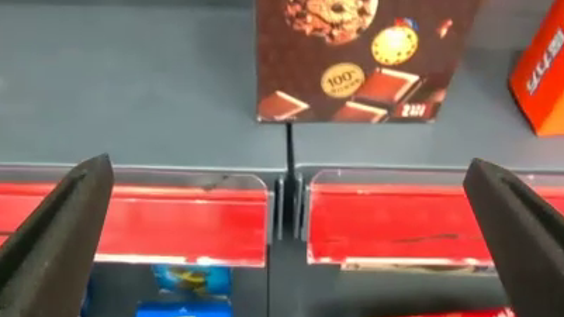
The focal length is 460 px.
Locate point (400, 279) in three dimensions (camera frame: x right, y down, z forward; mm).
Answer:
(155, 160, 607)

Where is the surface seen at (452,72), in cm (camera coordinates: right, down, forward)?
(7.5, -3.8, 20.9)

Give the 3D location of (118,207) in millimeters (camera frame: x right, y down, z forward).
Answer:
(-74, 22, 204)

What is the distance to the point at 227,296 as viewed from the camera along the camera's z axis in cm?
57.8

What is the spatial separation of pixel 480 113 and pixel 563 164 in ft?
0.144

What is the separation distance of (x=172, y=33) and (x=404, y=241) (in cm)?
17.6

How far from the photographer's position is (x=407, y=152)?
0.217 m

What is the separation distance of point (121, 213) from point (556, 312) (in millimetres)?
172

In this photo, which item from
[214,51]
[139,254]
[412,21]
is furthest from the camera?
[214,51]

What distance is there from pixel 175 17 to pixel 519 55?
0.661ft

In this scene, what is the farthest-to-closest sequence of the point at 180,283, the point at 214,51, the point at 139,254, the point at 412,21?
the point at 180,283
the point at 214,51
the point at 139,254
the point at 412,21

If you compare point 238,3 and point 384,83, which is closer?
point 384,83

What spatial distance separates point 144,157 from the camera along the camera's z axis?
21.0 cm

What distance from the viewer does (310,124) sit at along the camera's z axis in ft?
0.744

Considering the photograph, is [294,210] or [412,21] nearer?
[412,21]

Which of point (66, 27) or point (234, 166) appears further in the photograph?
point (66, 27)

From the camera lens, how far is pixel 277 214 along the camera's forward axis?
0.215m

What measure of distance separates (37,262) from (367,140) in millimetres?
167

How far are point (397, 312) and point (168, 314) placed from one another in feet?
0.969

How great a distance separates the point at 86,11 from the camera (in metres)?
0.286

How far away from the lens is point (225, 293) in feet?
1.876

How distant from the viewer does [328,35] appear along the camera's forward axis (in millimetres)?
192

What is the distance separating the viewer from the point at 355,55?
0.200 m
